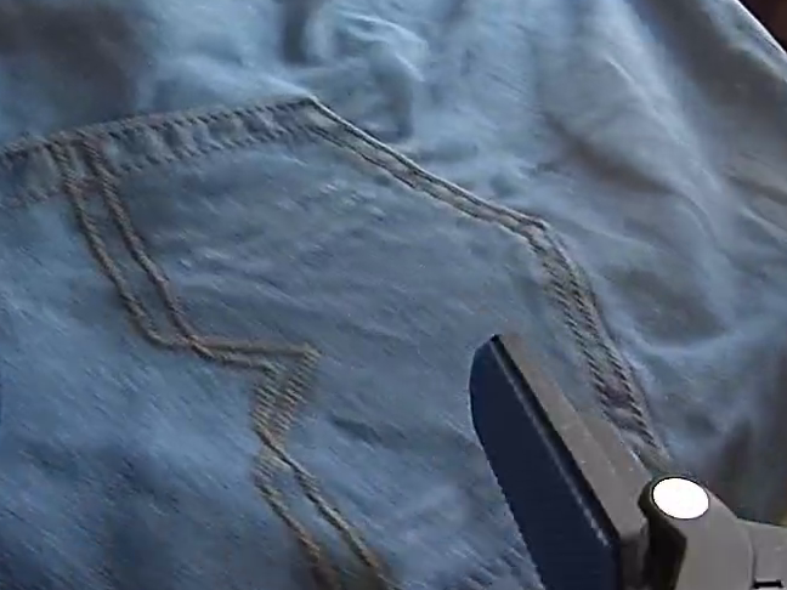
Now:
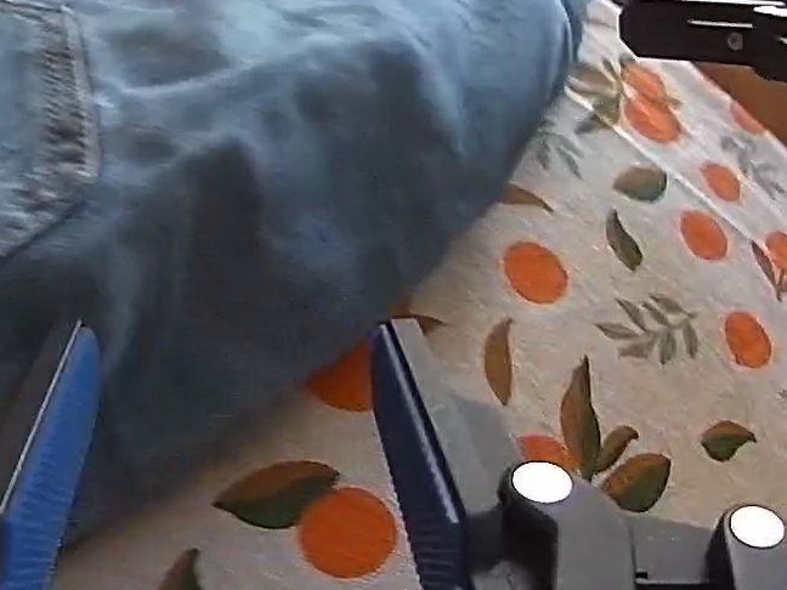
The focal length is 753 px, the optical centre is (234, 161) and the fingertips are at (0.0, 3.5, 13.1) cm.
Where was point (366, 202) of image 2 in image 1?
out of view
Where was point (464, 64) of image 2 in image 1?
out of view
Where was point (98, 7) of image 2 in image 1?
[575, 226]
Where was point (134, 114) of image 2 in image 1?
[671, 384]
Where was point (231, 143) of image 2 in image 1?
[744, 422]
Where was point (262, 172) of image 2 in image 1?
[753, 444]
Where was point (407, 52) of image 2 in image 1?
out of view
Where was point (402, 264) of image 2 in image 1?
out of view
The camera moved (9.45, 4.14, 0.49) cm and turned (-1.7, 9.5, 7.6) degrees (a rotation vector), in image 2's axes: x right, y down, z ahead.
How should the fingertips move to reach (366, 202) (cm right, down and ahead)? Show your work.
Match in image 1: out of view, so can't triangulate
Estimated depth ≈ 16.1 cm
Right of the camera = (x - centre x) × depth / focal length = (366 - 234) × 16.1 / 753 = 2.8 cm
Down from the camera = (y - centre y) × depth / focal length = (202 - 161) × 16.1 / 753 = 0.9 cm
From the fingertips = (right, down, depth) - fingertips = (2.8, 0.9, 16.1) - (0.0, 3.5, 13.1) = (2.8, -2.6, 3.0) cm
If I closed now, would that point be between the fingertips? no
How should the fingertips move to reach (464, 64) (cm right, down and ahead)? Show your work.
Match in image 1: out of view, so can't triangulate
Estimated depth ≈ 19.0 cm
Right of the camera ≈ 6.0 cm
Down from the camera ≈ -2.5 cm
From the fingertips = (right, down, depth) - fingertips = (6.0, -2.5, 19.0) - (0.0, 3.5, 13.1) = (6.0, -6.0, 5.9) cm
If I closed now, would that point be between the fingertips? no
